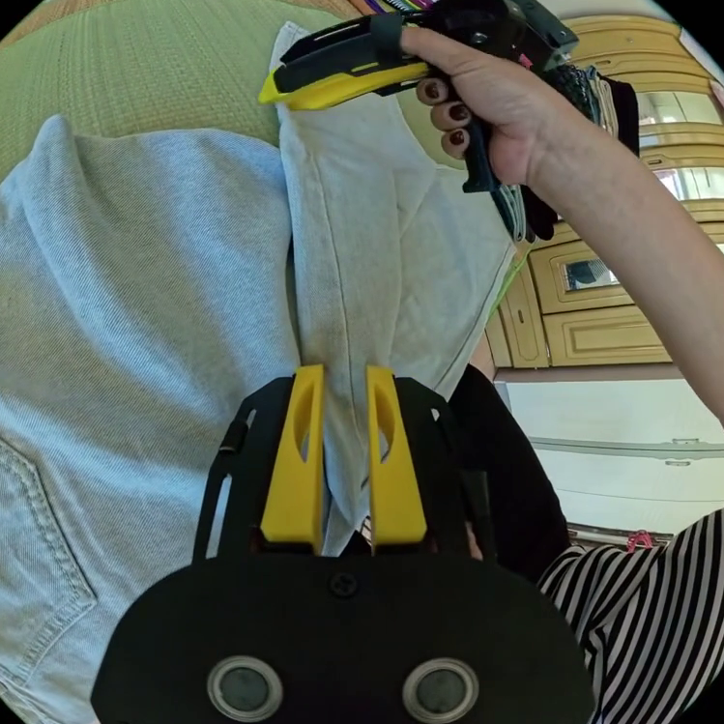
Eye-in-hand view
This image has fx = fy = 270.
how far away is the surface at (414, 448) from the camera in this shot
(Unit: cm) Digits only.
8.4
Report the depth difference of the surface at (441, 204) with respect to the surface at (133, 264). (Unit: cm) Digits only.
21.0
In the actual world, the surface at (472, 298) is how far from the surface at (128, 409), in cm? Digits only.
37.2
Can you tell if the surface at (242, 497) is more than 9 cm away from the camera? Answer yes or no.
No.
